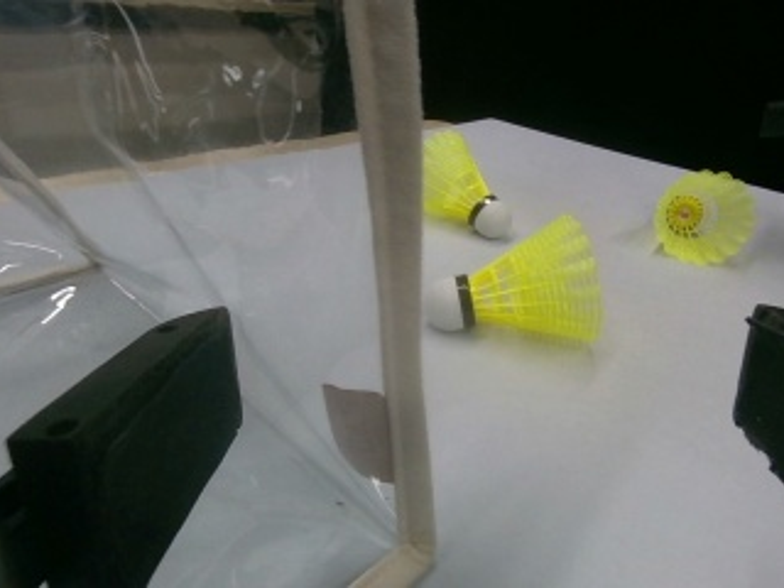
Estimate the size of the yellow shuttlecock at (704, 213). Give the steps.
Real size ≈ 6.3 cm
Opposite edges: (704, 172), (704, 263)
Apparent size = 263 - 172 = 91 px
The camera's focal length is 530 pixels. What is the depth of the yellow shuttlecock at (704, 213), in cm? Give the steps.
Distance from the camera = focal length × real size / apparent size = 530 × 6.3 / 91 = 36.7 cm
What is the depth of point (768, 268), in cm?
37.7
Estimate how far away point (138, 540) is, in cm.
6.2
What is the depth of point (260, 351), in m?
0.233
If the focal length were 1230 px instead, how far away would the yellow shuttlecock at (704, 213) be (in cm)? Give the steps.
Distance from the camera = focal length × real size / apparent size = 1230 × 6.3 / 91 = 85.2 cm
